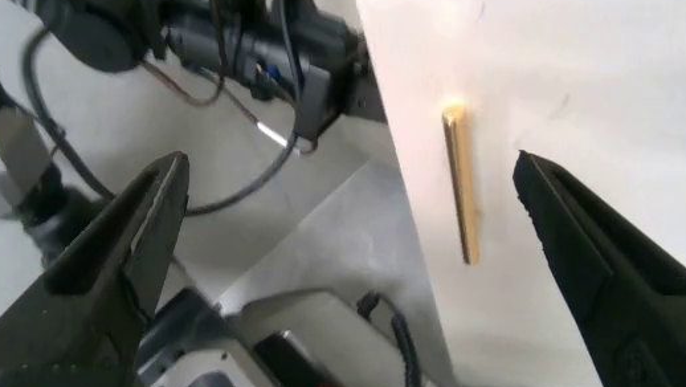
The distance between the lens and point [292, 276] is 1.164 metres.
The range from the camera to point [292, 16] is 0.282 metres.
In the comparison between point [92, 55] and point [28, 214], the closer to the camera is point [92, 55].
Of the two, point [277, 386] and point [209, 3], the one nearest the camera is point [209, 3].
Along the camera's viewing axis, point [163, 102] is 0.793 metres out.
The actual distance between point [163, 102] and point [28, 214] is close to 0.355 metres.
